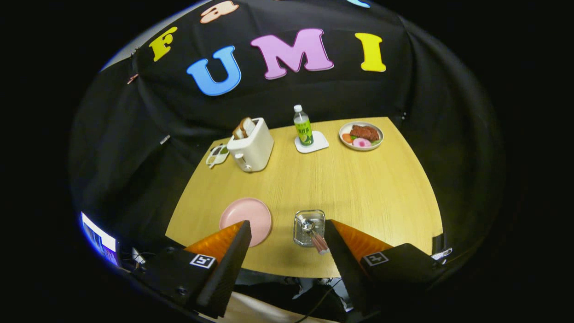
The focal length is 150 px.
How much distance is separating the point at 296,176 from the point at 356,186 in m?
0.226

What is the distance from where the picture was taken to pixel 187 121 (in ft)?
2.875

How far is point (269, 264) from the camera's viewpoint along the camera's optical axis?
0.334 meters

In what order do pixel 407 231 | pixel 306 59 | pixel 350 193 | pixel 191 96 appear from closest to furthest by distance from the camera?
pixel 407 231 < pixel 350 193 < pixel 306 59 < pixel 191 96

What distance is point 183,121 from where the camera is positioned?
87.6 cm

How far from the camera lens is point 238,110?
2.674ft

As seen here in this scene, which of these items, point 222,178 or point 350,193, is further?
point 222,178

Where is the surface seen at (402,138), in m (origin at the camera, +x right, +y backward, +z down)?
(0.528, -0.540, -0.128)

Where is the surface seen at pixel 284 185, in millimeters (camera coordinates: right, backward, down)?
(-9, -547, 103)

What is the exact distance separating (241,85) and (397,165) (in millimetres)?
839

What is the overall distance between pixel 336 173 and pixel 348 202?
0.135 metres

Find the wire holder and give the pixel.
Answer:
(309, 227)

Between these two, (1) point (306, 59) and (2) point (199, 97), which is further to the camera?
(2) point (199, 97)

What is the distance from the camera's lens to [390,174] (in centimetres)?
43.6

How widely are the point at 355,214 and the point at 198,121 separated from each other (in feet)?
3.512

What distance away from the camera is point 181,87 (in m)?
0.651

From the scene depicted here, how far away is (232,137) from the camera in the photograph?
23.88 inches

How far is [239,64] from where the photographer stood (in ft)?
1.900
